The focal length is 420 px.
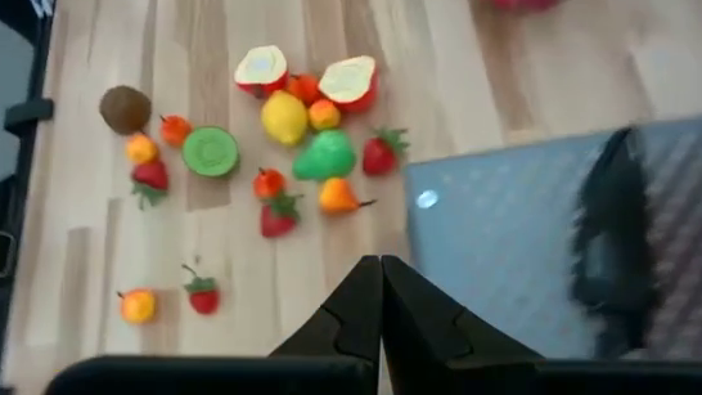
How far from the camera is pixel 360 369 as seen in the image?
36 mm

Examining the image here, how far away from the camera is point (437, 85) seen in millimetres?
412

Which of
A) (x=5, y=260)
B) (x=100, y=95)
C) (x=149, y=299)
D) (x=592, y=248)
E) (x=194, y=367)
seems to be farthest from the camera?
(x=100, y=95)

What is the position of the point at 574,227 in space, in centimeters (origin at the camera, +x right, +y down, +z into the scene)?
(11.8, 1.6, 22.3)

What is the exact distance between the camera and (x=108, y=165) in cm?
43.6

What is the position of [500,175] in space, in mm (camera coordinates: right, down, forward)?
(84, -12, 237)

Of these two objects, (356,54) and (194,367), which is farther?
(356,54)

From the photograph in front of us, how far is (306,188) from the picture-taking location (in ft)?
1.306

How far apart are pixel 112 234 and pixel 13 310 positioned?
12.0cm

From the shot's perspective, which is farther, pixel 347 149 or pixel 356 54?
pixel 356 54

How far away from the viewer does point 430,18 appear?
0.437m

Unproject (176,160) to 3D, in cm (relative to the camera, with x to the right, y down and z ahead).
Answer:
(-18.1, -3.9, 42.7)

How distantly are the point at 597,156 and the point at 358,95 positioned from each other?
0.700ft

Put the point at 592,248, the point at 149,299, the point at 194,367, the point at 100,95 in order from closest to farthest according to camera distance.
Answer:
the point at 194,367 → the point at 592,248 → the point at 149,299 → the point at 100,95

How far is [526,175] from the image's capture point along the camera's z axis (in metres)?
0.235

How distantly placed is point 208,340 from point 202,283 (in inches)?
1.99

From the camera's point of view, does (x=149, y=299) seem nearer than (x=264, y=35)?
Yes

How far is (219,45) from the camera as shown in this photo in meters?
0.466

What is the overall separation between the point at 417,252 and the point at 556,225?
2.95 inches

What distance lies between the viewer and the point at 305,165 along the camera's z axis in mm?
392

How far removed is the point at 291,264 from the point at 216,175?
0.110 m

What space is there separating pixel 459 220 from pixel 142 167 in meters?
0.312

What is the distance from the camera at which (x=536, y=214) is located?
8.97 inches
